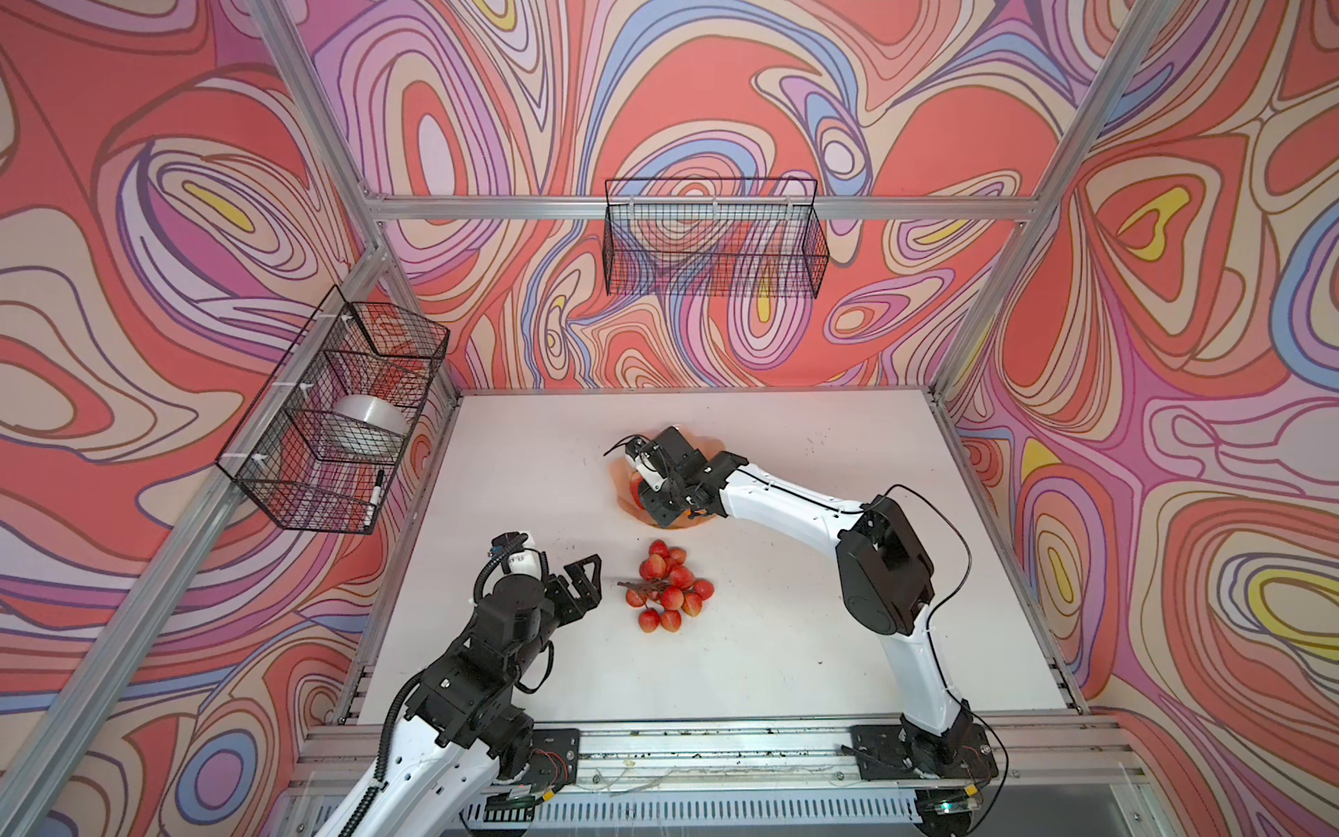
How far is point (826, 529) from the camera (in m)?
0.559
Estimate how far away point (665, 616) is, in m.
0.854
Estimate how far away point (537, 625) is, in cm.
58.9
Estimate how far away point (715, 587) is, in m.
0.923
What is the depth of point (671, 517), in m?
0.843
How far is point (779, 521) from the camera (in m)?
0.618
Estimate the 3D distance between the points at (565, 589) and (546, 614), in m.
0.038
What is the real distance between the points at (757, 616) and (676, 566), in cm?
16.5
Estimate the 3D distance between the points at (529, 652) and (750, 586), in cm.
42.5
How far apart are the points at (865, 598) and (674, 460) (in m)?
0.310
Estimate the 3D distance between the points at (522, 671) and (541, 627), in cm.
5.7
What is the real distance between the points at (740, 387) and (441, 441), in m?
0.728
